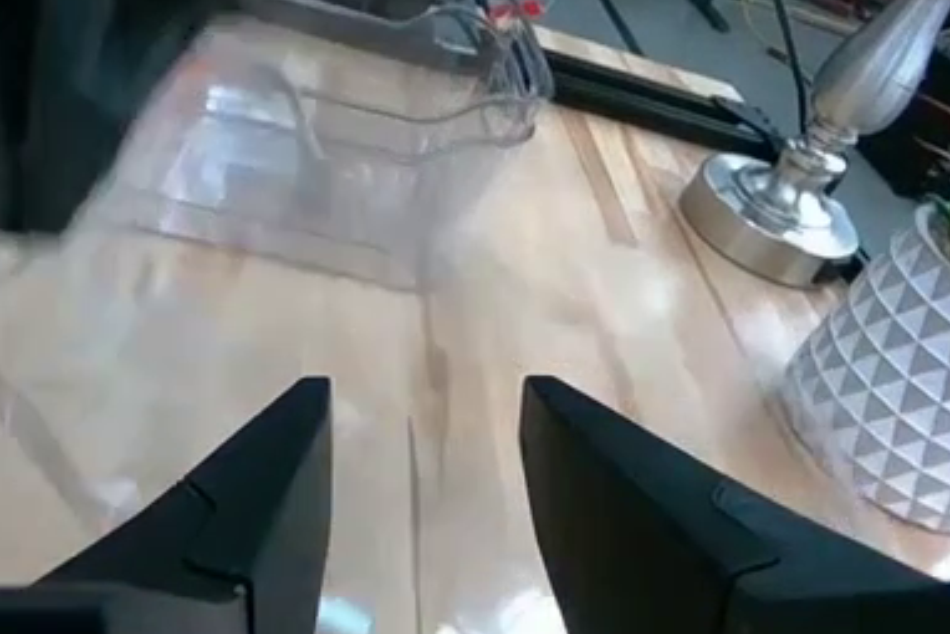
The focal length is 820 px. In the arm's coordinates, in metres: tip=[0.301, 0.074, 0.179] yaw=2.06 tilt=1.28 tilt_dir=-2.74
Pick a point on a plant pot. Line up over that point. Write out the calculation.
Plant pot: pixel (948, 404)
Going straight down, the gripper lands: below the picture
Gap right in the picture ≈ 0.309 m
Gap up in the picture ≈ 0.196 m
Picture right, in the arm's axes = (cos(yaw), sin(yaw)) = (cos(2.06), sin(2.06)) = (-0.470, 0.883)
Picture up, in the arm's axes = (-sin(yaw), cos(yaw)) = (-0.883, -0.470)
Move = gap right × picture right + gap up × picture up = 0.309 × (-0.470, 0.883) + 0.196 × (-0.883, -0.470) = (-0.318, 0.181) m
Goal = tip + move = (0.301, 0.074) + (-0.318, 0.181) = (-0.017, 0.255) m
Distance to move = √((-0.318)² + 0.181²) = 0.366 m
Lined up before moving (within 0.02 m)? 0.366 ≥ 0.02, so no
